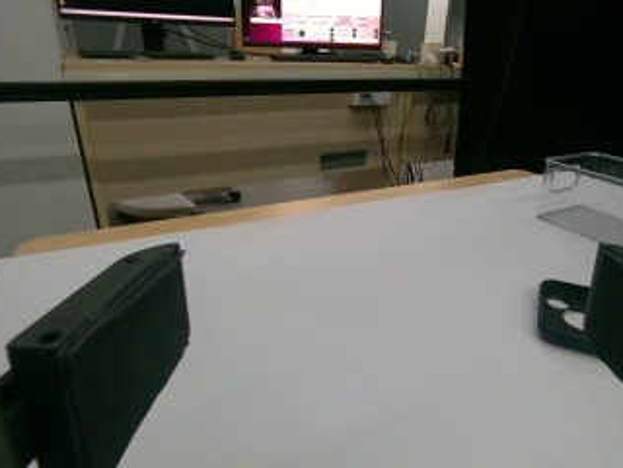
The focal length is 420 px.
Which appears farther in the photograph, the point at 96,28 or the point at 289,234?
the point at 96,28

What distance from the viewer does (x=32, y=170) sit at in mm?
1283

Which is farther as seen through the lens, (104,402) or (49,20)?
(49,20)

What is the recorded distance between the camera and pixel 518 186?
0.62 metres

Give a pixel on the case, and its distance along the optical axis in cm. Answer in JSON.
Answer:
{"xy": [565, 311], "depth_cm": 32.1}

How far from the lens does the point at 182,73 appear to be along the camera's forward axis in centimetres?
133.0

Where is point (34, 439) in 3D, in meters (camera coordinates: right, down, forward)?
(-0.036, 0.027, 0.057)

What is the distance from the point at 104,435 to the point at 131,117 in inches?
57.19

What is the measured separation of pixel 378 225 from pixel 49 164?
119.1 cm

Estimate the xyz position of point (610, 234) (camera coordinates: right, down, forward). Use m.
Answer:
(0.317, 0.001, 0.424)

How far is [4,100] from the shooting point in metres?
0.94

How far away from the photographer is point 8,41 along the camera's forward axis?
3.720 ft

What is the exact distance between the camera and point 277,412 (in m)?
0.24

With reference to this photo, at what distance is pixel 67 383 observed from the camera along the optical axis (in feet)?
0.18

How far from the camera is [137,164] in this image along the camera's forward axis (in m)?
1.42

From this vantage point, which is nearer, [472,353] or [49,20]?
[472,353]

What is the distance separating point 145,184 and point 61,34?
19.63 inches

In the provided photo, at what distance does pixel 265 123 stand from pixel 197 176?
0.31 m
